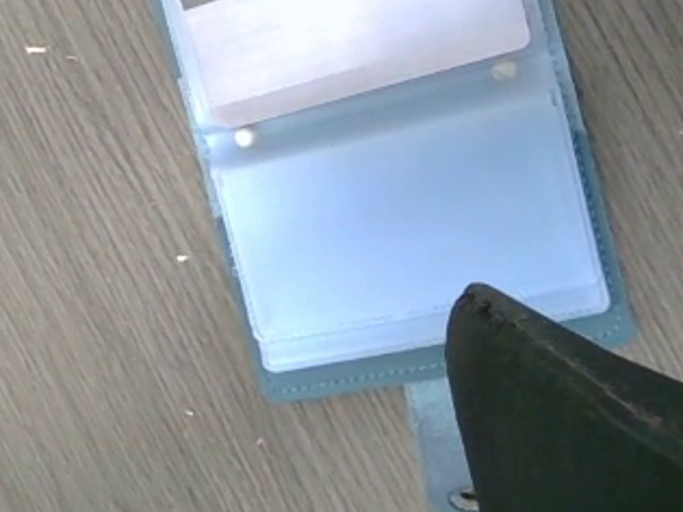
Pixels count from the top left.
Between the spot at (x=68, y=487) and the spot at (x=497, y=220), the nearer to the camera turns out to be the spot at (x=497, y=220).
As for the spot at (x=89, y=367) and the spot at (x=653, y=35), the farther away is the spot at (x=89, y=367).
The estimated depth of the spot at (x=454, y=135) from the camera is 252 mm.
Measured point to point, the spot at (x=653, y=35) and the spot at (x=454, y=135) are 55 mm apart.
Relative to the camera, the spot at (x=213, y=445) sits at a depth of 296 mm.
